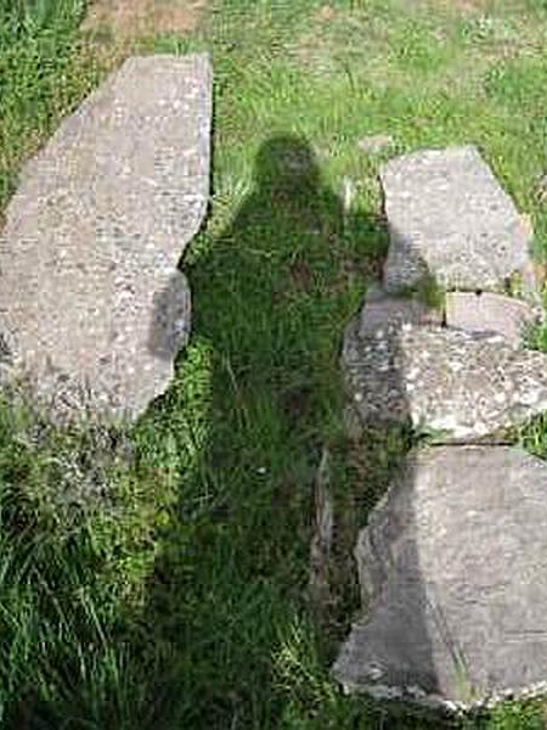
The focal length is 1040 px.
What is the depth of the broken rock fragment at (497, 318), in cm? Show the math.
Edges: (444, 297), (537, 321)
True span ≈ 38.1 cm
Span in pixels = √((537 − 444)² + (321 − 297)²) = 96 px
Depth = focal length × true span / span in pixels = 1040 × 38.1 / 96 = 412.8 cm
